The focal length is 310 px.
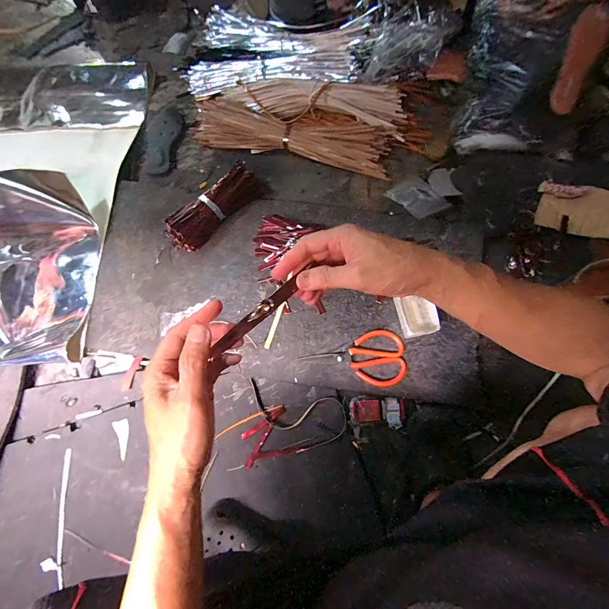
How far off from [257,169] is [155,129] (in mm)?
349

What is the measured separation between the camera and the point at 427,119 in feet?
2.966

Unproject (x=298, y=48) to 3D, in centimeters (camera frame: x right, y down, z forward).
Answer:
(-1.9, -75.6, 90.4)

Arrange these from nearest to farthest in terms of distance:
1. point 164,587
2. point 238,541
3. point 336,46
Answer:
point 164,587 → point 238,541 → point 336,46

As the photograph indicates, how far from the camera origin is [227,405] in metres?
0.654

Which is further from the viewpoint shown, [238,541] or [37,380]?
[37,380]

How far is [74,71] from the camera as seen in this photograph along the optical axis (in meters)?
0.978

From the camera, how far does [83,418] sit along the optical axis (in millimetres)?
652

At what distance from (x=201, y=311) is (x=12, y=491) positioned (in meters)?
0.691

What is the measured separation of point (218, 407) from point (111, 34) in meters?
1.403

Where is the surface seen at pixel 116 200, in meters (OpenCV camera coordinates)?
(-0.481, -0.266, 0.785)

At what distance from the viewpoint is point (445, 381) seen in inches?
25.37

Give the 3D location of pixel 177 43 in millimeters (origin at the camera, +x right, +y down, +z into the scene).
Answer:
(-431, -883, 1035)

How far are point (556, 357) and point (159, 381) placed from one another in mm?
405

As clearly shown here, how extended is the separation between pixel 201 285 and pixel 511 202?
31.23 inches

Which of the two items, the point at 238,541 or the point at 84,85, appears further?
the point at 84,85

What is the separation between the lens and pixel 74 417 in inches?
25.69

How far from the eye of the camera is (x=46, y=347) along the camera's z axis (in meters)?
0.676

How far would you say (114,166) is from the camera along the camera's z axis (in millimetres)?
829

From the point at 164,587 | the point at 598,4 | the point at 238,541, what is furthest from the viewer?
the point at 598,4

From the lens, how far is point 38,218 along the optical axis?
72.7 cm

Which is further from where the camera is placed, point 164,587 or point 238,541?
point 238,541

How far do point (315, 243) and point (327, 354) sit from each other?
0.390m
